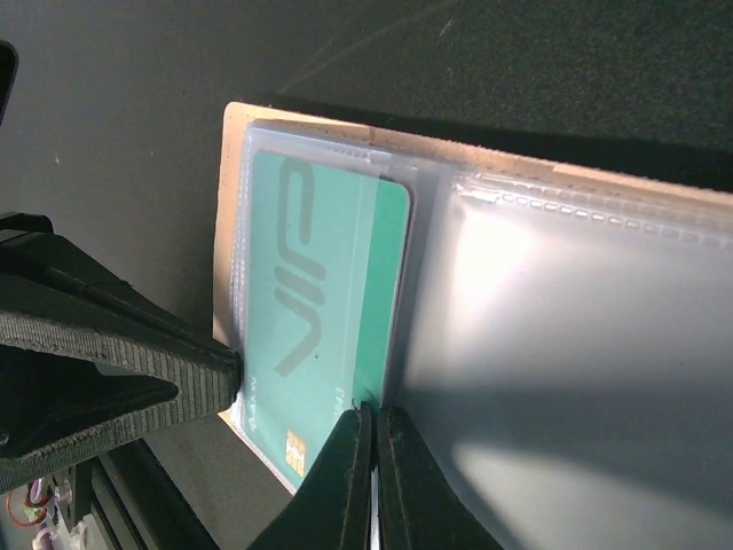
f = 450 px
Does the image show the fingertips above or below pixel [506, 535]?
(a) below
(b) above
b
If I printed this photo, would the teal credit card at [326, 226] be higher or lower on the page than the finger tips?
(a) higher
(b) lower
a
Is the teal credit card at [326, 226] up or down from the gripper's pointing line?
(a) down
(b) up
b
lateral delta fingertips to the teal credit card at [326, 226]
left 0.4 inches
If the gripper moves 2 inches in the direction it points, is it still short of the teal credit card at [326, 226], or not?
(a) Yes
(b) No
b
